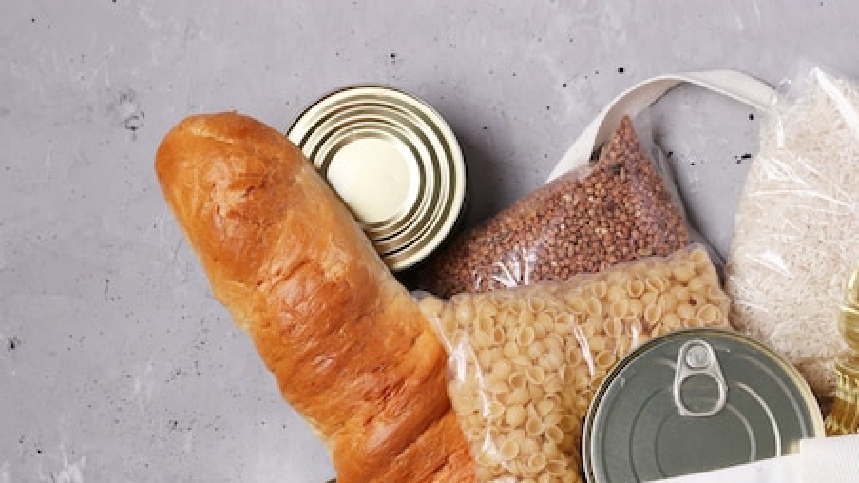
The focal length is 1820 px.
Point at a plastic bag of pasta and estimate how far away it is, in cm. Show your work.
Pixel: (557, 360)
Edge pixels: (466, 432), (706, 250)
Size in pixels = √((706 − 466)² + (432 − 250)²) = 301 px
Actual size ≈ 12.6 cm
Distance = focal length × actual size ÷ size in pixels = 1820 × 12.6 ÷ 301 = 76.2 cm
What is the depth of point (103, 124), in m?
0.858
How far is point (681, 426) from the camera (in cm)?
75.2
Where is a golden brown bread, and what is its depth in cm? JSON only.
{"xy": [316, 307], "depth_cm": 75.0}
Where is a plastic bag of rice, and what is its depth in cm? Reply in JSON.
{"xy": [833, 210], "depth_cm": 78.9}
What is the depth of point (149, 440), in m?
0.865
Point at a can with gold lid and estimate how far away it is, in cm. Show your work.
Pixel: (694, 409)
Edge pixels: (584, 432), (806, 385)
Size in pixels = √((806 − 584)² + (432 − 385)²) = 227 px
Actual size ≈ 9.4 cm
Distance = focal length × actual size ÷ size in pixels = 1820 × 9.4 ÷ 227 = 75.4 cm
